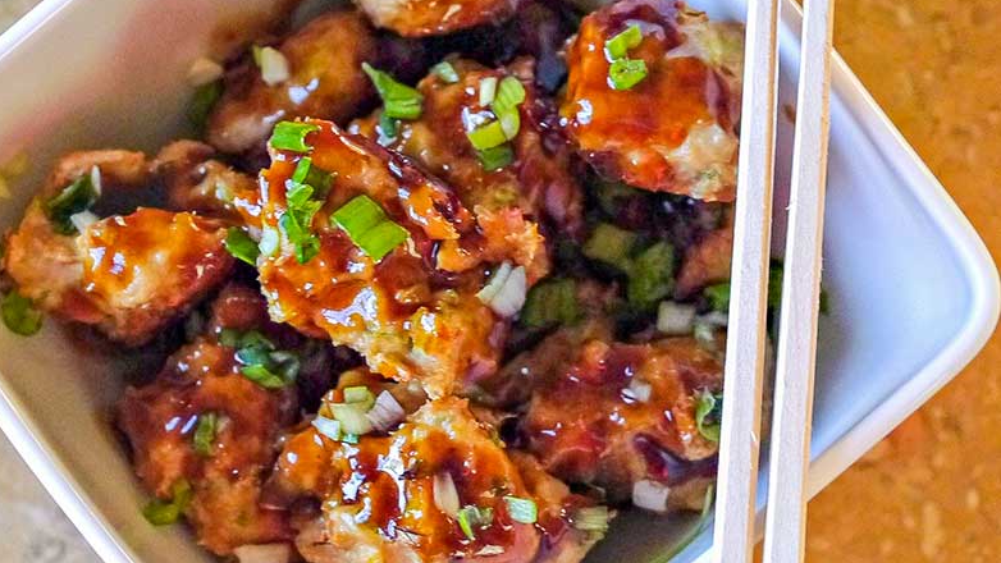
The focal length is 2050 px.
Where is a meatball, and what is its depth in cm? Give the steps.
Location: (388, 259)
Edges: (263, 174), (503, 338)
Size in the image = √((503 − 263)² + (338 − 174)²) = 291 px
Real size ≈ 5.0 cm
Distance from the camera = focal length × real size / size in the image = 2050 × 5.0 / 291 = 35.2 cm
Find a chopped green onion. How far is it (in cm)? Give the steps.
Location: (369, 227)
Edges: (342, 205), (397, 246)
Size in the image = √((397 − 342)² + (246 − 205)²) = 69 px
Real size ≈ 1.2 cm
Distance from the camera = focal length × real size / size in the image = 2050 × 1.2 / 69 = 35.7 cm
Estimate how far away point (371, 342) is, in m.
0.356
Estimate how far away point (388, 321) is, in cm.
35.4
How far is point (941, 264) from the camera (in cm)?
35.5
